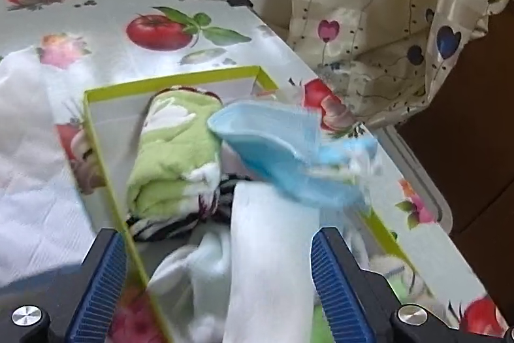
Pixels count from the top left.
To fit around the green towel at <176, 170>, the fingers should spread 1.8 in.
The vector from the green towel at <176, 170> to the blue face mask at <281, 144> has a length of 2.2 in.
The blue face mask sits 7.5 in from the camera.
